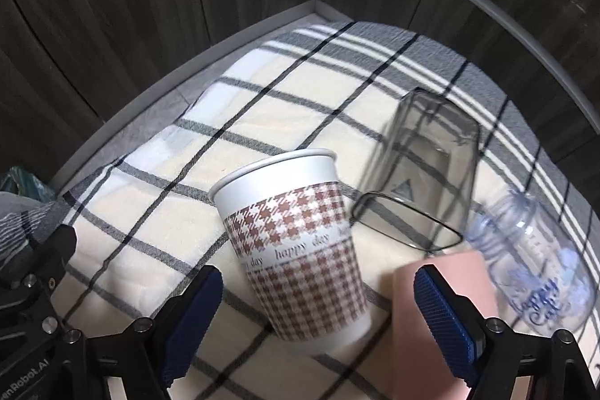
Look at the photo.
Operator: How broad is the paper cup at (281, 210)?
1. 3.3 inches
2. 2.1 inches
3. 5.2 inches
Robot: 2
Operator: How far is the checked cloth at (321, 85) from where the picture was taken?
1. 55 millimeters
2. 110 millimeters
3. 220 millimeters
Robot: 3
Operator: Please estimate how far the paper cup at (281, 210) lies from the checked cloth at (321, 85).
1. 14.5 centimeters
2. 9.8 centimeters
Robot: 1
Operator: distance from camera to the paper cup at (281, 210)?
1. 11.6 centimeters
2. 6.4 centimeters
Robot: 1
